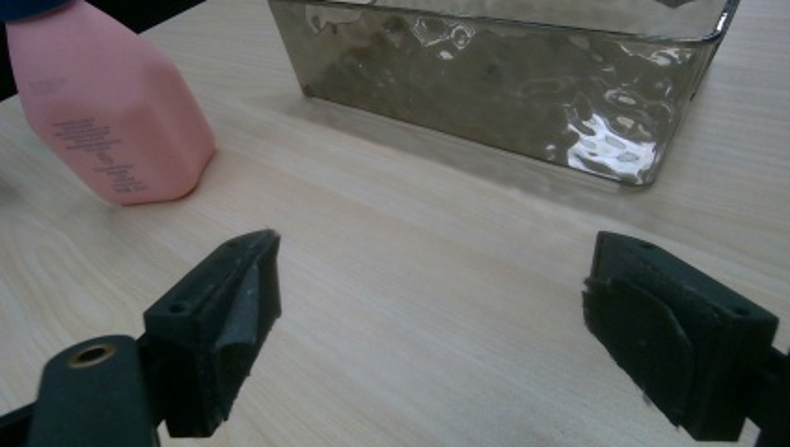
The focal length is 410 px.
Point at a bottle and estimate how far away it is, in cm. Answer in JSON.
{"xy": [114, 114], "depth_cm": 21.2}
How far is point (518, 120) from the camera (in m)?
0.217
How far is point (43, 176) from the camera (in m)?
0.320
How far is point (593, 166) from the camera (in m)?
0.211
